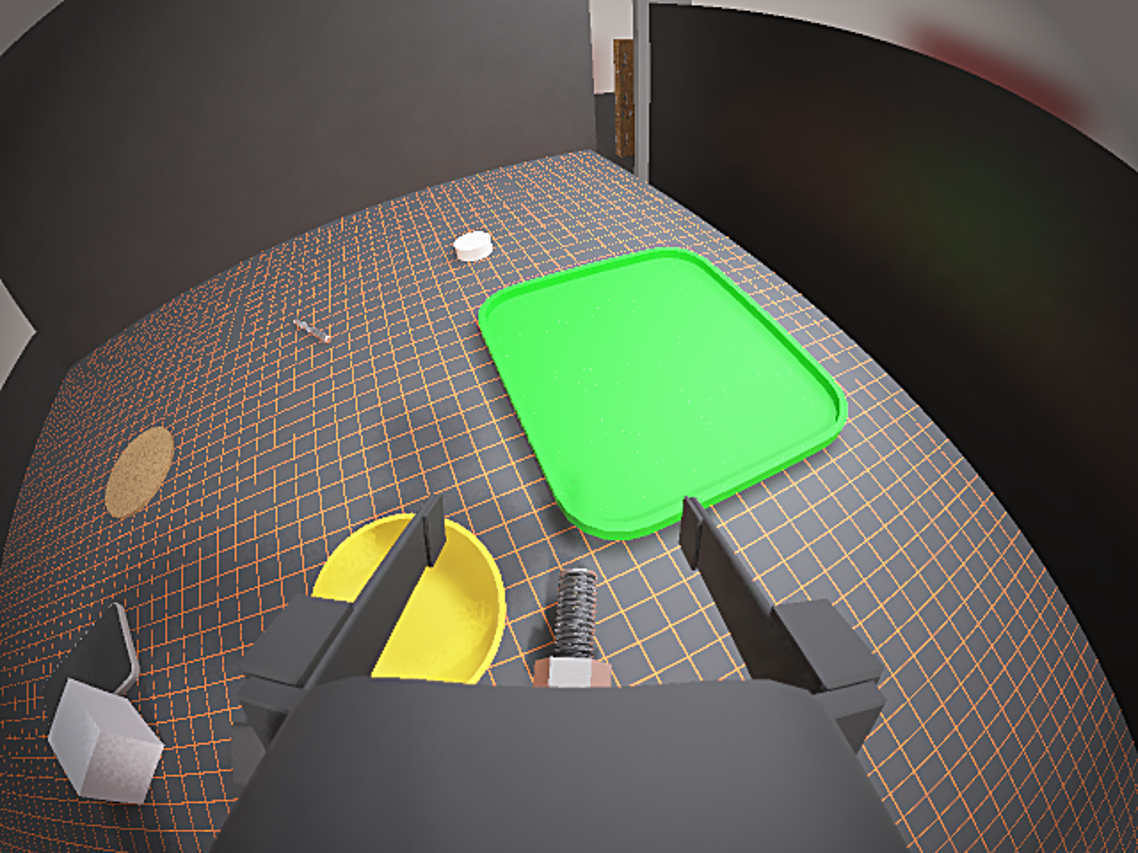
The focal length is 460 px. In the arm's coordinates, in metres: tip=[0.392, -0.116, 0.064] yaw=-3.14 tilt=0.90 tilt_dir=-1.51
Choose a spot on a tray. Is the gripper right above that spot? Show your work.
Tray: at (655, 388)
Going straight down, the gripper lands at: (575, 596)
Offset right in the picture ≈ 0.055 m
Offset up in the picture ≈ 0.150 m
Picture right, in the arm's axes = (cos(yaw), sin(yaw)) = (cos(-3.14), sin(-3.14)) = (-1.000, -0.002)
Picture up, in the arm's axes = (-sin(yaw), cos(yaw)) = (0.002, -1.000)
Move = offset right × picture right + offset up × picture up = 0.055 × (-1.000, -0.002) + 0.150 × (0.002, -1.000) = (-0.055, -0.150) m
Target = tip + move = (0.392, -0.116) + (-0.055, -0.150) = (0.337, -0.266) m
Distance to move = √((-0.055)² + (-0.150)²) = 0.160 m
Lined up (within 0.02 m)? 0.160 ≥ 0.02, so no
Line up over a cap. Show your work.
Cap: at (473, 246)
Going straight down, the gripper lands at: (575, 596)
Offset right in the picture ≈ -0.100 m
Offset up in the picture ≈ 0.346 m
Picture right, in the arm's axes = (cos(yaw), sin(yaw)) = (cos(-3.14), sin(-3.14)) = (-1.000, -0.002)
Picture up, in the arm's axes = (-sin(yaw), cos(yaw)) = (0.002, -1.000)
Move = offset right × picture right + offset up × picture up = -0.100 × (-1.000, -0.002) + 0.346 × (0.002, -1.000) = (0.101, -0.346) m
Target = tip + move = (0.392, -0.116) + (0.101, -0.346) = (0.493, -0.462) m
Distance to move = √(0.101² + (-0.346)²) = 0.360 m
Lined up before the move (within 0.02 m)? 0.360 ≥ 0.02, so no
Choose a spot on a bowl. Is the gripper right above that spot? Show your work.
Bowl: at (438, 606)
Going straight down, the gripper lands at: (575, 596)
Offset right in the picture ≈ -0.075 m
Offset up in the picture ≈ -0.001 m
Picture right, in the arm's axes = (cos(yaw), sin(yaw)) = (cos(-3.14), sin(-3.14)) = (-1.000, -0.002)
Picture up, in the arm's axes = (-sin(yaw), cos(yaw)) = (0.002, -1.000)
Move = offset right × picture right + offset up × picture up = -0.075 × (-1.000, -0.002) + (-0.001) × (0.002, -1.000) = (0.075, 0.001) m
Target = tip + move = (0.392, -0.116) + (0.075, 0.001) = (0.467, -0.115) m
Distance to move = √(0.075² + 0.001²) = 0.075 m
Lined up (within 0.02 m)? 0.075 ≥ 0.02, so no
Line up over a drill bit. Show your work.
Drill bit: at (313, 331)
Going straight down, the gripper lands at: (575, 596)
Offset right in the picture ≈ -0.246 m
Offset up in the picture ≈ 0.242 m
Picture right, in the arm's axes = (cos(yaw), sin(yaw)) = (cos(-3.14), sin(-3.14)) = (-1.000, -0.002)
Picture up, in the arm's axes = (-sin(yaw), cos(yaw)) = (0.002, -1.000)
Move = offset right × picture right + offset up × picture up = -0.246 × (-1.000, -0.002) + 0.242 × (0.002, -1.000) = (0.246, -0.242) m
Target = tip + move = (0.392, -0.116) + (0.246, -0.242) = (0.638, -0.358) m
Distance to move = √(0.246² + (-0.242)²) = 0.345 m
Lined up before the move (within 0.02 m)? 0.345 ≥ 0.02, so no
